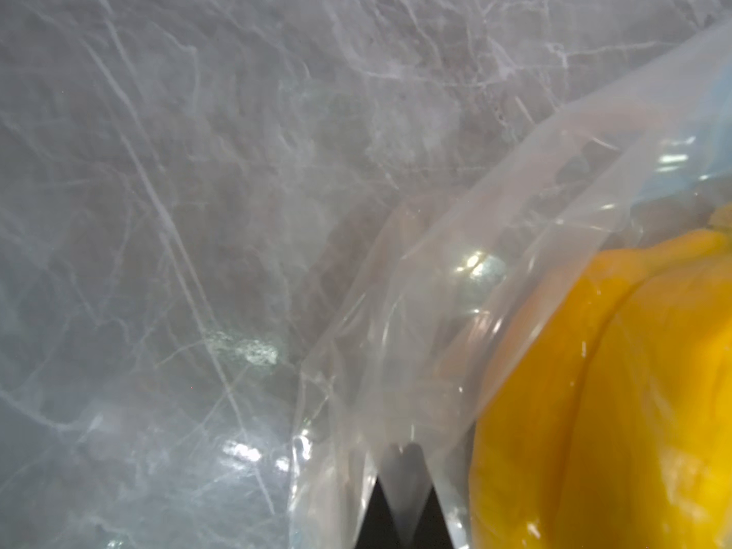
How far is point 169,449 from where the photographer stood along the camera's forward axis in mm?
119

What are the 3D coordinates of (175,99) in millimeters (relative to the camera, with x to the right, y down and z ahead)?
(-55, -48, 107)

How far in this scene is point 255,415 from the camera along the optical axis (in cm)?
11.8

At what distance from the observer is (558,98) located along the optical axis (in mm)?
107

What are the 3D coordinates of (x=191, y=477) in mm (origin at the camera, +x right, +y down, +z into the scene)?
(-55, 61, 120)

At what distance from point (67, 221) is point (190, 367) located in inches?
2.07

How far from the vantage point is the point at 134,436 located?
11.8 centimetres

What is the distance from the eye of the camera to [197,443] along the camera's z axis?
0.118 meters

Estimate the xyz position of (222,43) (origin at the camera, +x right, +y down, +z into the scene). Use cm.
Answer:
(-4.1, -6.4, 10.6)

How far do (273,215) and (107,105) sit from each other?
0.053m

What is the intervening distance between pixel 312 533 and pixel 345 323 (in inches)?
2.73

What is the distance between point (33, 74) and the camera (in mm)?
107

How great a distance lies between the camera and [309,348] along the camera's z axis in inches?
4.55

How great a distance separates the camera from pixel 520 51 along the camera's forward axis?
0.106 meters

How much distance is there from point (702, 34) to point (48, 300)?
8.86 inches

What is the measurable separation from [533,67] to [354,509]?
0.148 metres

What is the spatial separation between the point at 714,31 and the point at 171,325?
203 mm

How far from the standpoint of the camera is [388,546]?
62 mm
